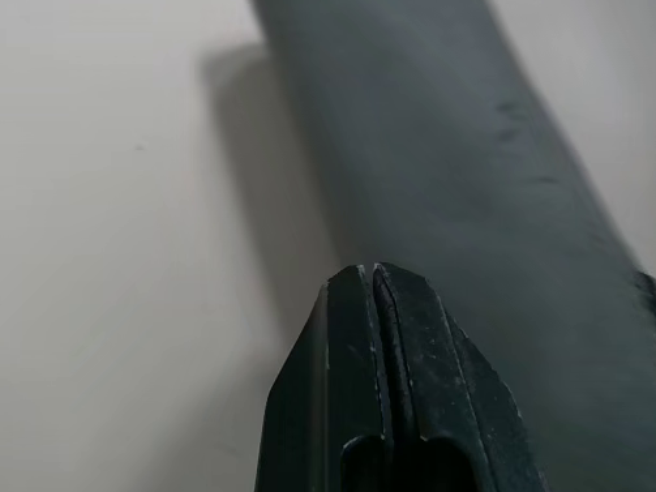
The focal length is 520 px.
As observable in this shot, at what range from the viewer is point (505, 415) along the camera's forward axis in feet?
0.204

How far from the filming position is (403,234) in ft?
0.344

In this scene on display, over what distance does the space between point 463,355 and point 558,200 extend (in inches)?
2.05

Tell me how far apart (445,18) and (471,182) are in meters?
0.044

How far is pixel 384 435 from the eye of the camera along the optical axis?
59mm

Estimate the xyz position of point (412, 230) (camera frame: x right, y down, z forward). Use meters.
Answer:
(0.017, -0.003, 0.105)

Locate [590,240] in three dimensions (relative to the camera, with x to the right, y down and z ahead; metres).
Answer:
(0.052, -0.001, 0.102)

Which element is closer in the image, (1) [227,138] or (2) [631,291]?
(2) [631,291]

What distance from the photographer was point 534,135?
4.39 inches

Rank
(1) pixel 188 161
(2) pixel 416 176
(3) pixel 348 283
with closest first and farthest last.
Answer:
(3) pixel 348 283 → (2) pixel 416 176 → (1) pixel 188 161

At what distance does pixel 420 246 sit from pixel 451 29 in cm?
5.6

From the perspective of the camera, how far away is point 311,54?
12.4 cm

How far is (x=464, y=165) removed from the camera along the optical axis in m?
0.108

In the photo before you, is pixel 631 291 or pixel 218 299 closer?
pixel 631 291

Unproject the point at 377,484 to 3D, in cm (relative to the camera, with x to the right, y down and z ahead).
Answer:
(0.6, 2.8, 6.1)

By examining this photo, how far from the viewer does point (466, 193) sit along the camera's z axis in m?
0.106

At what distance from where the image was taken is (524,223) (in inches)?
4.04

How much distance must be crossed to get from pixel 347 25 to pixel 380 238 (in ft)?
0.178

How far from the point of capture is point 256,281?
13.1 cm

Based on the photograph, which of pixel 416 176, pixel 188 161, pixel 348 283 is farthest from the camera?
pixel 188 161

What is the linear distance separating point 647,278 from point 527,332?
0.031 metres

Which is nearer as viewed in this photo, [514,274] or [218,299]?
[514,274]

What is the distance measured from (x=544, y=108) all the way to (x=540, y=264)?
41 millimetres
